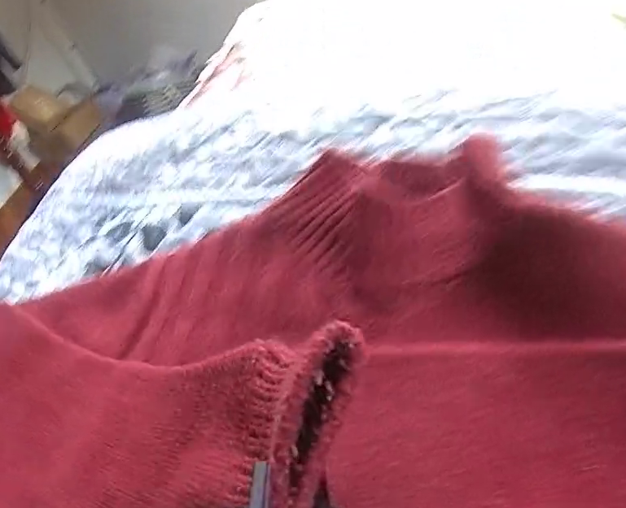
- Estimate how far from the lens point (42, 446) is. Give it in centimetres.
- It's 18 centimetres away.
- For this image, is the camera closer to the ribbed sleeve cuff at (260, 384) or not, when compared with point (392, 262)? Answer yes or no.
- yes
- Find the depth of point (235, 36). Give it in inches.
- It's 49 inches away.
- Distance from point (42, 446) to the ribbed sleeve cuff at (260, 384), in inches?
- Just about 4 inches.
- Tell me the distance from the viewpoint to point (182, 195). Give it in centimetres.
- Point (182, 195) sits about 39 centimetres away.
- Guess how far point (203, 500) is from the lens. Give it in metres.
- Point (203, 500) sits about 0.13 metres away.
